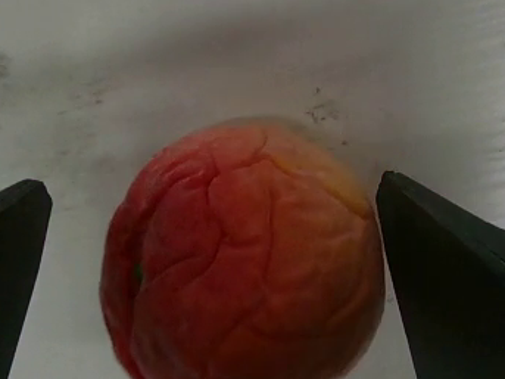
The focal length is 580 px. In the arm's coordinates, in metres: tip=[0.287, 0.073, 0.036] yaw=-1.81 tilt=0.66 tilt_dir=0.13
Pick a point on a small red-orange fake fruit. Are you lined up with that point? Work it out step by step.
Small red-orange fake fruit: pixel (243, 267)
Going straight down, the gripper lands at: (211, 190)
Offset right in the image ~ 0.017 m
Offset up in the image ~ -0.002 m
Image right, in the arm's axes = (cos(yaw), sin(yaw)) = (cos(-1.81), sin(-1.81)) = (-0.237, -0.972)
Image up, in the arm's axes = (-sin(yaw), cos(yaw)) = (0.972, -0.237)
Move = offset right * image right + offset up * image up = 0.017 * (-0.237, -0.972) + (-0.002) * (0.972, -0.237) = (-0.006, -0.016) m
New position = tip + move = (0.287, 0.073) + (-0.006, -0.016) = (0.281, 0.057) m
Distance to move = sqrt((-0.006)**2 + (-0.016)**2) = 0.017 m
Lined up (within 0.02 m)? 0.017 < 0.02, so yes
